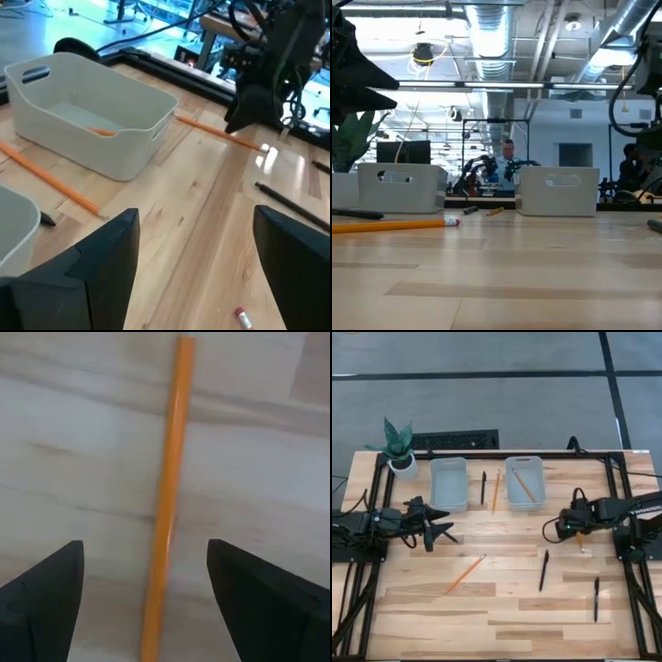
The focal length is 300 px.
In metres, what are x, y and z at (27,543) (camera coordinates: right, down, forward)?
(-0.062, 0.021, 0.126)

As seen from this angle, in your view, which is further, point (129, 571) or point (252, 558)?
point (129, 571)

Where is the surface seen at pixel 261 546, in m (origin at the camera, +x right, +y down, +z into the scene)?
(0.042, 0.022, 0.139)

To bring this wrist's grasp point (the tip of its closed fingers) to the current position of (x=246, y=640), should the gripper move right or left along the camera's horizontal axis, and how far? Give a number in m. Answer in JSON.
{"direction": "right", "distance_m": 0.029}

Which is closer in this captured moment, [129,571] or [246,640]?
[246,640]

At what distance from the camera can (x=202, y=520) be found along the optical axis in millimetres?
135

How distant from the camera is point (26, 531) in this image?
0.126 meters

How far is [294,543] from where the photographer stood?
0.141 m

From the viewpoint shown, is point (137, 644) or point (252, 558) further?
point (137, 644)

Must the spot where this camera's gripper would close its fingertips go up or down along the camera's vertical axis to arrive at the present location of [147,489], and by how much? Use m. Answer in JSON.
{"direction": "up", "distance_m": 0.023}

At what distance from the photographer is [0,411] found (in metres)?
0.121

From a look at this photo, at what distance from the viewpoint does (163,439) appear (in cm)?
13.1

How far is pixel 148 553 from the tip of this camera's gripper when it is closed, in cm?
2.5

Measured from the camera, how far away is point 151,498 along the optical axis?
132 mm

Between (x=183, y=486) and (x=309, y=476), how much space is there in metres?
0.054

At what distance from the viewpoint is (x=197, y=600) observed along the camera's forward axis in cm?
13.7

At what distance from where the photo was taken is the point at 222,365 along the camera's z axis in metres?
0.131

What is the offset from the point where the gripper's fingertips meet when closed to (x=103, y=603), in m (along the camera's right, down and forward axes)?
(-0.021, 0.029, 0.023)

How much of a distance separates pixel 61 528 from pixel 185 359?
0.296ft

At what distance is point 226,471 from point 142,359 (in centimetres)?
6.0

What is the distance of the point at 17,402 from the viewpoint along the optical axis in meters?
0.121

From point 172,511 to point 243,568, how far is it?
53 millimetres

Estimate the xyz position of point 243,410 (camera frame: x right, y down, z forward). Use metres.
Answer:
(0.033, -0.037, 0.134)

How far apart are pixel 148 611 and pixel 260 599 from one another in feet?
0.228
